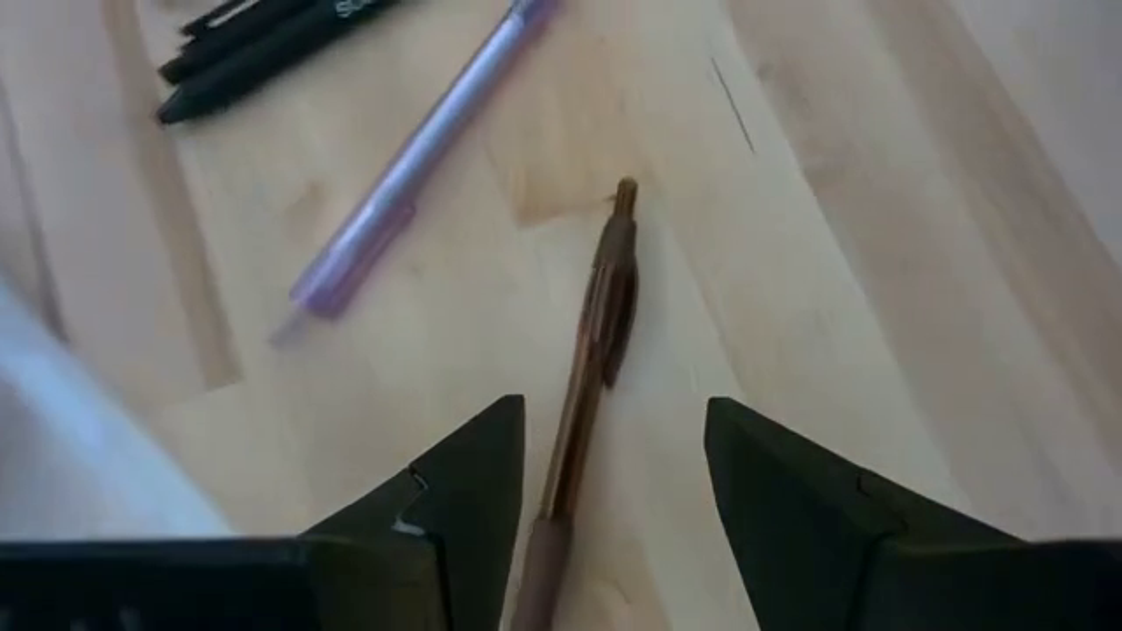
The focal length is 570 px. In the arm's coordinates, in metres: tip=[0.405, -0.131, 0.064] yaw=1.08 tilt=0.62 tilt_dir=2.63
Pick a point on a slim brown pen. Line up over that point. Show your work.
Slim brown pen: pixel (593, 342)
Where the gripper would land: (600, 439)
Offset right in the picture: about -0.001 m
Offset up in the picture: about 0.027 m
Picture right, in the arm's axes = (cos(yaw), sin(yaw)) = (cos(1.08), sin(1.08)) = (0.471, 0.882)
Picture up, in the arm's axes = (-sin(yaw), cos(yaw)) = (-0.882, 0.471)
Move = offset right * picture right + offset up * picture up = -0.001 * (0.471, 0.882) + 0.027 * (-0.882, 0.471) = (-0.024, 0.012) m
New position = tip + move = (0.405, -0.131) + (-0.024, 0.012) = (0.381, -0.119) m
Length of the move = sqrt((-0.024)^2 + 0.012^2) = 0.027 m
Lined up before moving (within 0.02 m)? 0.027 >= 0.02, so no
